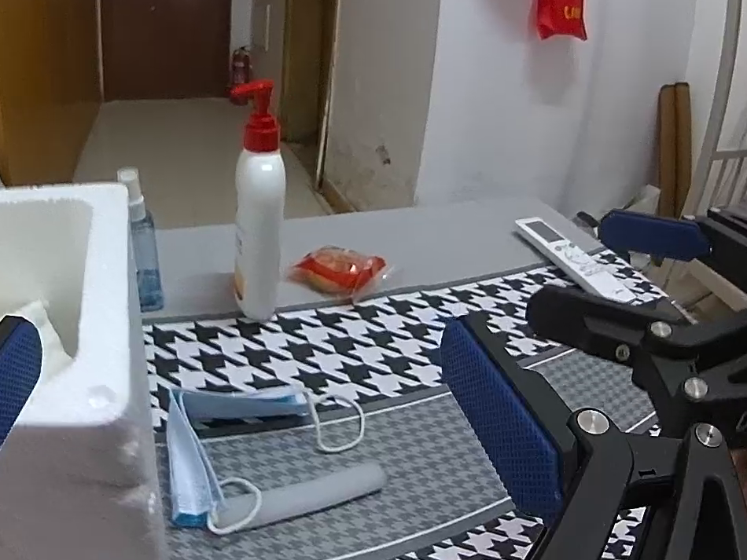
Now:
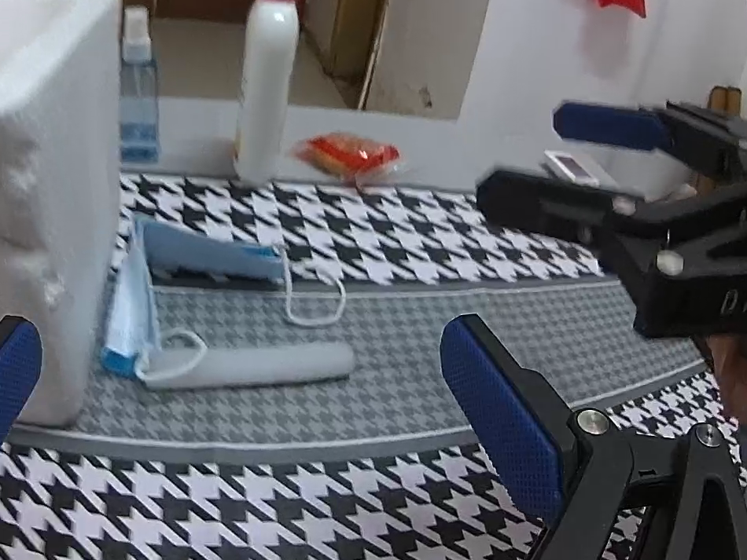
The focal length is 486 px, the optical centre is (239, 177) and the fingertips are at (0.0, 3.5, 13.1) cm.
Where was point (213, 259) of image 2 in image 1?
[246, 409]
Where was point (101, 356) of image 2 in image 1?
[172, 517]
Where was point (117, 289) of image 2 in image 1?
[171, 453]
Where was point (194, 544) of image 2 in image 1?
out of view
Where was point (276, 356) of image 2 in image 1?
[319, 486]
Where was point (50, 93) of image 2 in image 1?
[131, 367]
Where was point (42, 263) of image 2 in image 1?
[145, 490]
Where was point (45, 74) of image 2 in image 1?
[123, 357]
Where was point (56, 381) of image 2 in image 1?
[152, 555]
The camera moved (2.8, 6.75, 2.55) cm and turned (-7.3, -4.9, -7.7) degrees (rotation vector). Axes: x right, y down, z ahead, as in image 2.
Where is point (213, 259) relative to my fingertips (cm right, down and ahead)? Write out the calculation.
Match in image 1: (246, 409)
Lens distortion: too large to triangulate
Depth by eye ≈ 28.7 cm
Right of the camera = (x − centre x) × depth / focal length = (213 − 239) × 28.7 / 486 = -1.5 cm
Down from the camera = (y − centre y) × depth / focal length = (259 − 177) × 28.7 / 486 = 4.8 cm
From the fingertips = (right, down, depth) − fingertips = (-1.5, 4.8, 28.7) − (0.0, 3.5, 13.1) = (-1.5, 1.3, 15.6) cm
Would closing now pinch that exact spot? no
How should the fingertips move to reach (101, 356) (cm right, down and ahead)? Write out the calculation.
Match in image 1: (172, 517)
Lens distortion: too large to triangulate
Depth by eye ≈ 22.2 cm
Right of the camera ≈ -6.8 cm
Down from the camera ≈ 8.9 cm
From the fingertips = (right, down, depth) − fingertips = (-6.8, 8.9, 22.2) − (0.0, 3.5, 13.1) = (-6.8, 5.4, 9.1) cm
Would closing now pinch that exact spot? no
